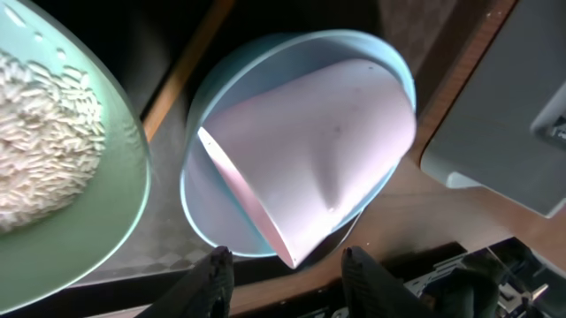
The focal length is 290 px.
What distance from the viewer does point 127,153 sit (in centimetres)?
10.2

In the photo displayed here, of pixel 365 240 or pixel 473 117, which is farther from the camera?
pixel 365 240

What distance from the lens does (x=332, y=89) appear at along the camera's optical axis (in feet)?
0.370

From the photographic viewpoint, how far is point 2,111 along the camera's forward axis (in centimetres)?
10.0

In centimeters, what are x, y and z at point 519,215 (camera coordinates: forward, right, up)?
(58.7, 48.4, -11.6)

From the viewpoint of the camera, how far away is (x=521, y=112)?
0.207m

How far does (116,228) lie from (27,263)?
4.0 cm

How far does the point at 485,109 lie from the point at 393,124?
157 millimetres

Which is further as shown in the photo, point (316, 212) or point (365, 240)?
point (365, 240)

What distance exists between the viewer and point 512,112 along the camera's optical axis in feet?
0.693

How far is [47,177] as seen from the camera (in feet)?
0.379

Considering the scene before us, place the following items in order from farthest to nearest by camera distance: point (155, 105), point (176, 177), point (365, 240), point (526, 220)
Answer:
point (526, 220), point (365, 240), point (176, 177), point (155, 105)

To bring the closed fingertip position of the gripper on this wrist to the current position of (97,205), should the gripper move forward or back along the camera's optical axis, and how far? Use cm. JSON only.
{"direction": "forward", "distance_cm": 2.1}

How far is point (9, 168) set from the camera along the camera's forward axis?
108 millimetres

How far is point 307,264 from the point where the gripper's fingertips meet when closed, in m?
0.178

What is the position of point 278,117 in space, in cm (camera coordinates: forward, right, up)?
(10.5, -0.3, 1.5)

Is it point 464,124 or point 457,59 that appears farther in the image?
point 464,124

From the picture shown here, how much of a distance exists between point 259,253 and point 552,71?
0.228 metres

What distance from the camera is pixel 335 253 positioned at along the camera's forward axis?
0.992ft

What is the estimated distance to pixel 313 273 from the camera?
30.4cm

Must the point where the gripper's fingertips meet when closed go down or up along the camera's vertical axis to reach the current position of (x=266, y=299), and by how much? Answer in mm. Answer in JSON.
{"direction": "down", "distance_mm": 109}

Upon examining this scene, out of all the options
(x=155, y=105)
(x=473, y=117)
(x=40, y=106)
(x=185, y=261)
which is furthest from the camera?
(x=473, y=117)

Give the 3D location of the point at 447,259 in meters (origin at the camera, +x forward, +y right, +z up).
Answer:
(0.453, 0.259, -0.158)

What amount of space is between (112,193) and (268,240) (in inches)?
2.95

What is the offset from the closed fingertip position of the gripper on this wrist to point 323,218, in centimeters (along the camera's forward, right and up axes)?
(1.4, 1.5, 1.1)

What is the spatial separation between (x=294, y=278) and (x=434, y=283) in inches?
11.24

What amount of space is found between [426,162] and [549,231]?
63.9cm
